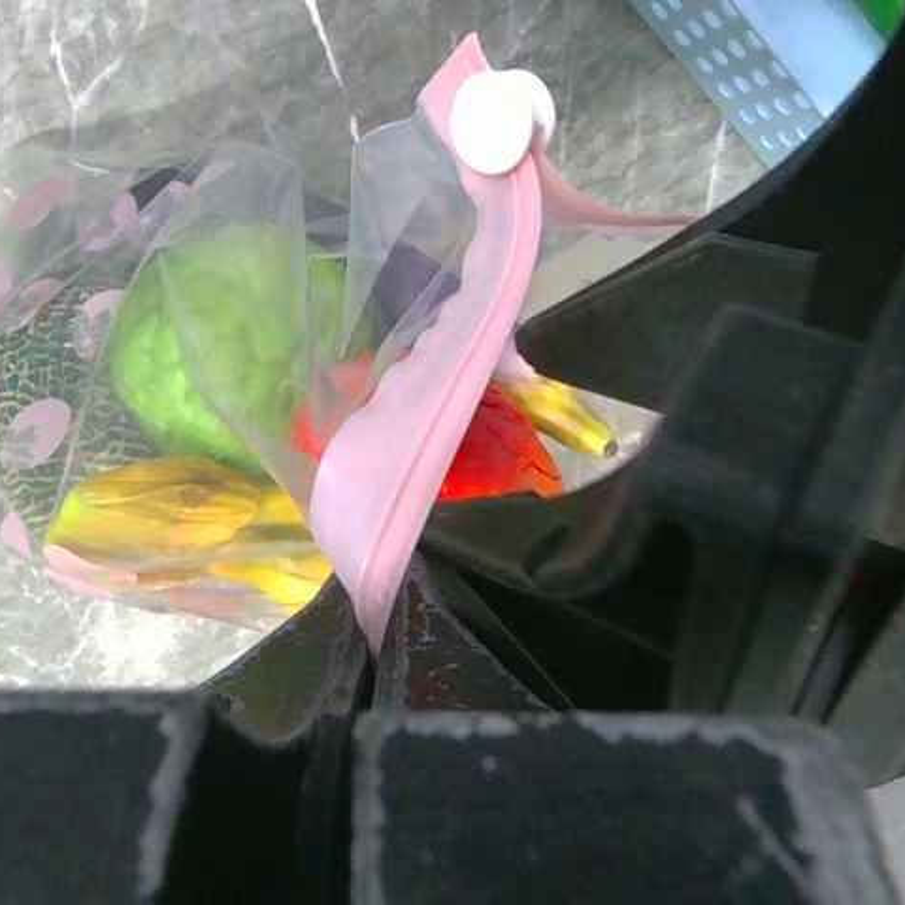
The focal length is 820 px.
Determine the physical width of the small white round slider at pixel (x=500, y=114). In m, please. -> Approximately 0.018 meters.
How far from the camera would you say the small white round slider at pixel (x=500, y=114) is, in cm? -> Approximately 13.2 centimeters.
